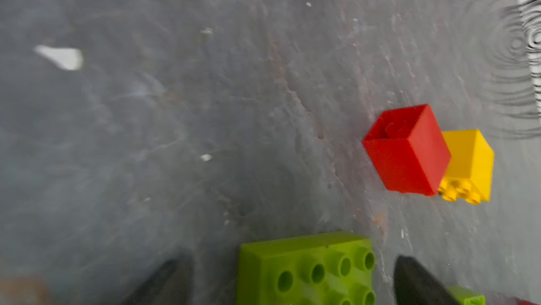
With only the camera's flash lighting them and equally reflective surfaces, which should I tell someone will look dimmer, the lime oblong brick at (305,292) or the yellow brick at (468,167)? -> The yellow brick
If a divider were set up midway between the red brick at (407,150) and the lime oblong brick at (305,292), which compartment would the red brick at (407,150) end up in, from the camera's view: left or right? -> Right
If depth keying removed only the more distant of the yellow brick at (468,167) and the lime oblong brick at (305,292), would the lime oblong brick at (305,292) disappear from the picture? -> No
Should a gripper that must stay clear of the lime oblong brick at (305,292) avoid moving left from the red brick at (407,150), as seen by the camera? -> Yes
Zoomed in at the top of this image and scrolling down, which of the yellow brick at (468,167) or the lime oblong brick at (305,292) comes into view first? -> The yellow brick
